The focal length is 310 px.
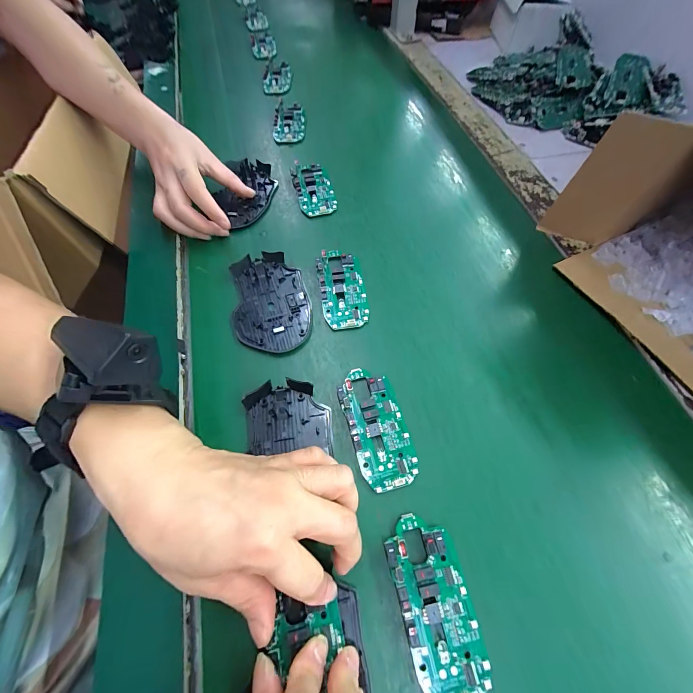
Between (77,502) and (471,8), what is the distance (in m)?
0.88

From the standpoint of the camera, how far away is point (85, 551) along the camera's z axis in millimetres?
273

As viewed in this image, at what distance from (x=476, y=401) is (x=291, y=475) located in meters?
0.17

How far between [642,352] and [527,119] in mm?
366

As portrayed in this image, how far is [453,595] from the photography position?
20.3 centimetres

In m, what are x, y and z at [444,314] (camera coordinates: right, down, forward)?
(0.098, -0.032, 0.315)

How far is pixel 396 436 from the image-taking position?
0.25 meters

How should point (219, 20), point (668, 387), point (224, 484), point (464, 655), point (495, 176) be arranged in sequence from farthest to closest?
point (219, 20) → point (495, 176) → point (668, 387) → point (464, 655) → point (224, 484)

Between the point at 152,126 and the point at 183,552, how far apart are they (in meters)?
0.39

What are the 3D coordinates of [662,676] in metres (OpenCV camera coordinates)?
(0.184, 0.193, 0.182)

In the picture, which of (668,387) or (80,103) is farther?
(80,103)

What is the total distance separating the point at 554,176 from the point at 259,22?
0.50 meters

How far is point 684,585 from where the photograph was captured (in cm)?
20.4

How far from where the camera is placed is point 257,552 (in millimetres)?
151

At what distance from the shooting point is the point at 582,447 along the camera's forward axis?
0.25 m

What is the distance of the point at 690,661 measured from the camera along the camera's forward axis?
185 mm

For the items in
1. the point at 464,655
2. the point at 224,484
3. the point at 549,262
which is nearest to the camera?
the point at 224,484

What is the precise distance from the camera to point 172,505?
0.16 meters

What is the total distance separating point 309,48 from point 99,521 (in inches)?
27.22

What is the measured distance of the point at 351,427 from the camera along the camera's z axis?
0.816 feet

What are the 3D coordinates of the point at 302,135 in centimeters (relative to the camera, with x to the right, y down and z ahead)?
(-5.9, -28.7, 42.7)

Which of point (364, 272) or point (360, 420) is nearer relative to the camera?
point (360, 420)

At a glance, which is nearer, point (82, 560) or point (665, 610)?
point (665, 610)
